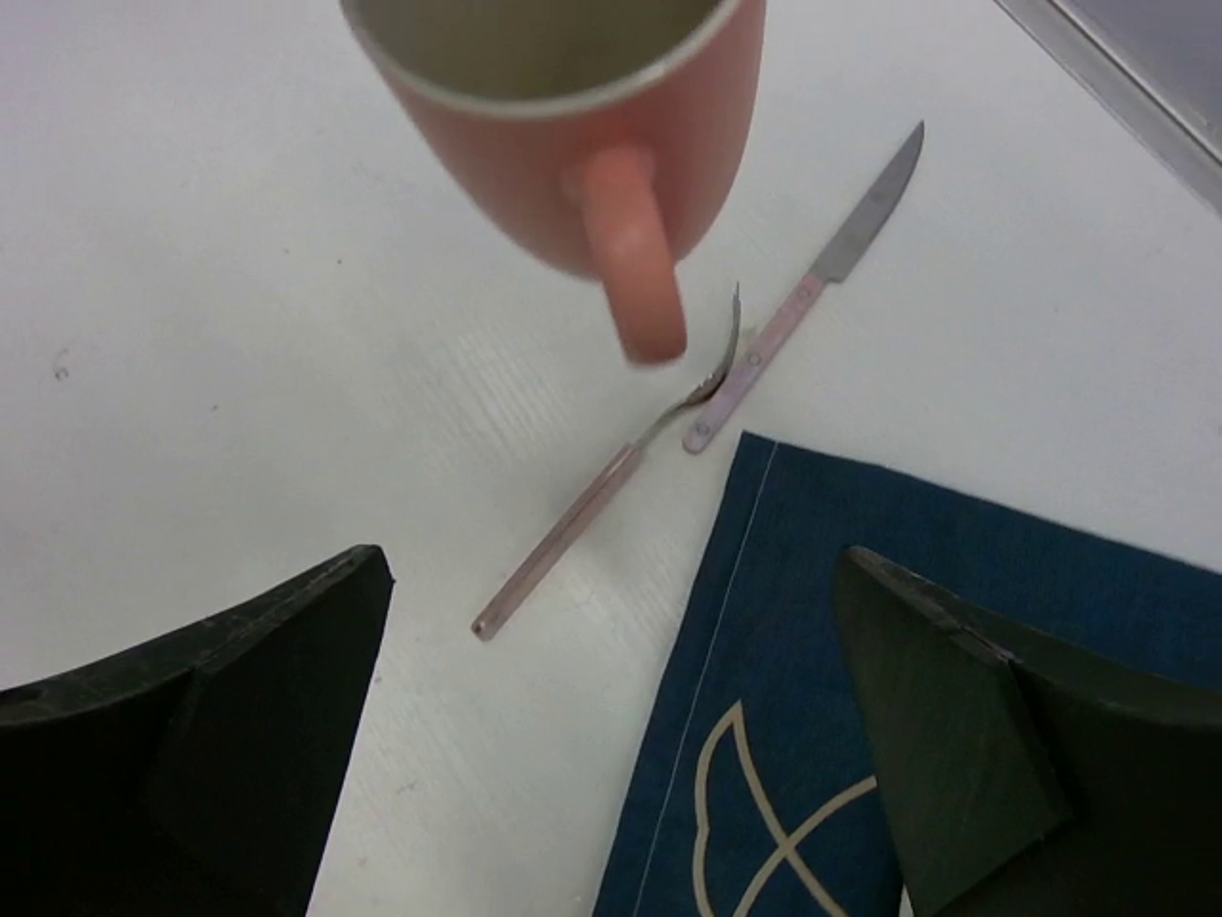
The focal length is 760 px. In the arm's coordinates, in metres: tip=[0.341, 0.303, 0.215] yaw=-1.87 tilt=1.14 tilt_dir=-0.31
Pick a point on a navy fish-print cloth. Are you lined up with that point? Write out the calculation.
Navy fish-print cloth: pixel (812, 660)
Spot straight below the gripper: (602, 628)
Offset right in the picture ~ 0.096 m
Offset up in the picture ~ -0.014 m
Picture right, in the arm's axes = (cos(yaw), sin(yaw)) = (cos(-1.87), sin(-1.87)) = (-0.295, -0.956)
Picture up, in the arm's axes = (-sin(yaw), cos(yaw)) = (0.956, -0.295)
Move = offset right * picture right + offset up * picture up = 0.096 * (-0.295, -0.956) + (-0.014) * (0.956, -0.295) = (-0.042, -0.088) m
Goal = tip + move = (0.341, 0.303) + (-0.042, -0.088) = (0.299, 0.215) m
Distance to move = sqrt((-0.042)**2 + (-0.088)**2) = 0.098 m
Lined up (within 0.02 m)? 0.098 >= 0.02, so no
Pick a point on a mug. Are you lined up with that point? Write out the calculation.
Mug: pixel (556, 115)
Spot straight below the gripper: (602, 628)
Offset right in the picture ~ -0.009 m
Offset up in the picture ~ 0.069 m
Picture right, in the arm's axes = (cos(yaw), sin(yaw)) = (cos(-1.87), sin(-1.87)) = (-0.295, -0.956)
Picture up, in the arm's axes = (-sin(yaw), cos(yaw)) = (0.956, -0.295)
Move = offset right * picture right + offset up * picture up = -0.009 * (-0.295, -0.956) + 0.069 * (0.956, -0.295) = (0.069, -0.012) m
Goal = tip + move = (0.341, 0.303) + (0.069, -0.012) = (0.410, 0.291) m
Distance to move = sqrt(0.069**2 + (-0.012)**2) = 0.070 m
Lined up (within 0.02 m)? 0.070 >= 0.02, so no
